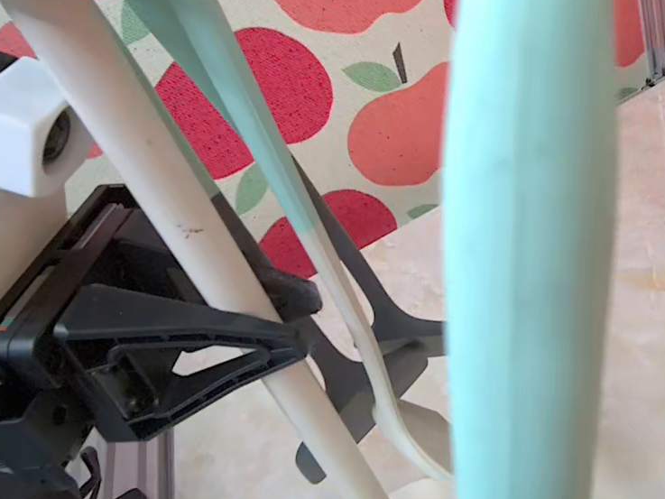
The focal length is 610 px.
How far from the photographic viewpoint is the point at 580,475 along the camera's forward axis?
0.163 ft

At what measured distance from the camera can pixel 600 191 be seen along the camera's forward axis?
40 millimetres

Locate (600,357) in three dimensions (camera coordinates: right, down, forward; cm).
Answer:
(2.1, 0.8, 4.6)

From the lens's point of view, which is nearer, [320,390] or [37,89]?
[37,89]

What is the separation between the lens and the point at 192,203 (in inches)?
8.82

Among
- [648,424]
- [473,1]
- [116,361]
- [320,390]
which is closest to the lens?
[473,1]

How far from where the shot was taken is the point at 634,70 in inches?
30.58

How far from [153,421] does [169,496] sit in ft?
1.262

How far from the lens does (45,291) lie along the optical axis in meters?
0.254

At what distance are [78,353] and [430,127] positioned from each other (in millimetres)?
578

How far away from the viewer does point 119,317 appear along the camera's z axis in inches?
9.55

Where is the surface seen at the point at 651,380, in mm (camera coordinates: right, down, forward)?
(252, 99, 440)

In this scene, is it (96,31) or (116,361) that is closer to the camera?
(96,31)

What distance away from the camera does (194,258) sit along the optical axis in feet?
0.766

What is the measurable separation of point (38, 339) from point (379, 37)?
20.96 inches

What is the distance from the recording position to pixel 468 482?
2.07 inches

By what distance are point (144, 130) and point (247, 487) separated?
0.423m
